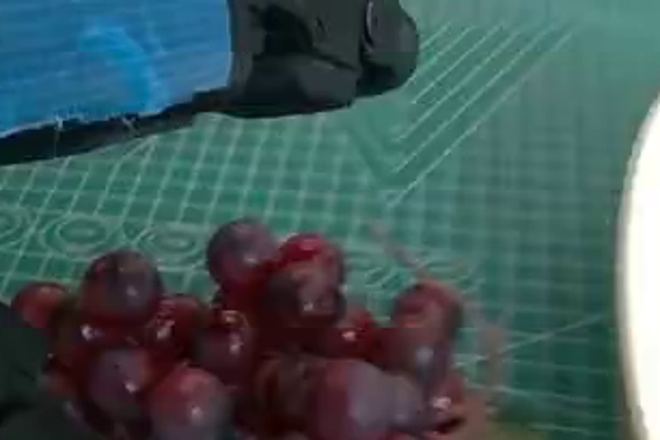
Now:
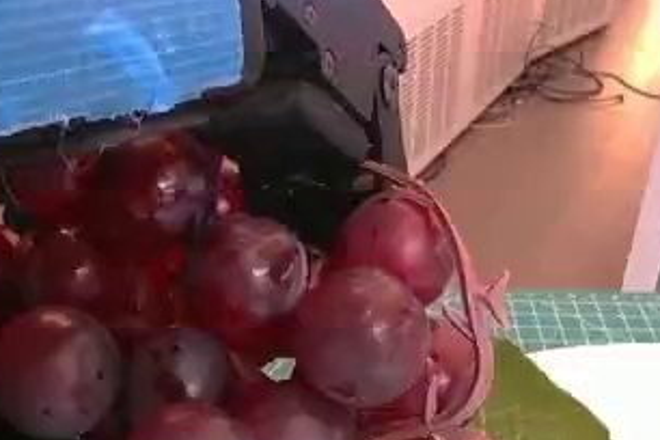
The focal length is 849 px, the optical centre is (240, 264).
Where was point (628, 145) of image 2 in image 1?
out of view
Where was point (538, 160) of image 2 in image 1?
out of view
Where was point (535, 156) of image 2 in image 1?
out of view
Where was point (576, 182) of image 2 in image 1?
out of view
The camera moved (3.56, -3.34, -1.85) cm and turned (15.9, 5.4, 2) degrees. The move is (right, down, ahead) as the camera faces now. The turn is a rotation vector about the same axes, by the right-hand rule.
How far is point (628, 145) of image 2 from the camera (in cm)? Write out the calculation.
In image 1: out of view, so can't triangulate
Depth ≈ 185.9 cm
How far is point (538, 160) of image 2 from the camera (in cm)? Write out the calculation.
In image 1: out of view, so can't triangulate
Depth ≈ 181.6 cm
